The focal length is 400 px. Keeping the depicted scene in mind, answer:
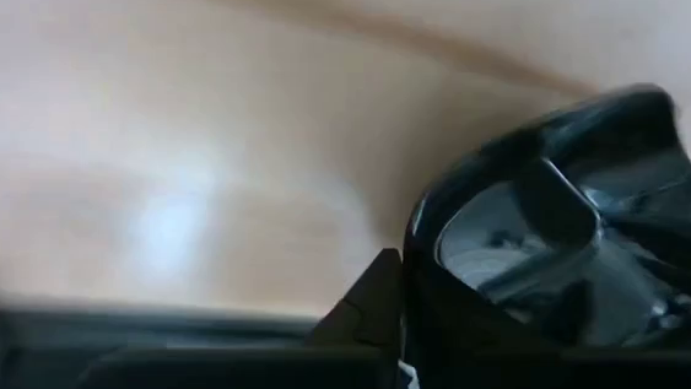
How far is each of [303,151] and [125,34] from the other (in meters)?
0.038

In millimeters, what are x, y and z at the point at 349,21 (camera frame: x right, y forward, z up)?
(1, 72, 31)

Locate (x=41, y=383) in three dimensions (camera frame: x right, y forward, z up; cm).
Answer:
(-9.2, 12.5, -5.7)

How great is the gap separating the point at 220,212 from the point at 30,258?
0.158 ft

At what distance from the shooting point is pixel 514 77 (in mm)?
81

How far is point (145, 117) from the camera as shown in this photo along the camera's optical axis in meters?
0.080

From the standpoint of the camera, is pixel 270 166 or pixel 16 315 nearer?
pixel 270 166

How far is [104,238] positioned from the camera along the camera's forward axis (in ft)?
0.321

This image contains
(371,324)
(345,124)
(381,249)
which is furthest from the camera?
(381,249)

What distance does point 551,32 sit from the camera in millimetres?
76

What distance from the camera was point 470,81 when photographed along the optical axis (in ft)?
0.266

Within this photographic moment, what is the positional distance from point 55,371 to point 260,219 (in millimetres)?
85

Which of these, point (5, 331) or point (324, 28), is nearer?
point (324, 28)

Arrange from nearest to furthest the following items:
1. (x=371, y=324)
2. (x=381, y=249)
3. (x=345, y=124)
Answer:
(x=371, y=324)
(x=345, y=124)
(x=381, y=249)

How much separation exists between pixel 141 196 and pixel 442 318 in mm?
70

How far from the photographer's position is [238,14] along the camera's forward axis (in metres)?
0.069

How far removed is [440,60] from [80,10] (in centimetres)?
6.3

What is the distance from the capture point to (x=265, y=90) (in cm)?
7.9

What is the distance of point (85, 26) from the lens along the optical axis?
0.226ft

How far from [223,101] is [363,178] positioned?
0.035m

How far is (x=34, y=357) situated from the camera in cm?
12.1

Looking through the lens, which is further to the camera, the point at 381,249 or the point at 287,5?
the point at 381,249

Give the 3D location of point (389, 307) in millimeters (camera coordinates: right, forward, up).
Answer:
(8, 72, -20)
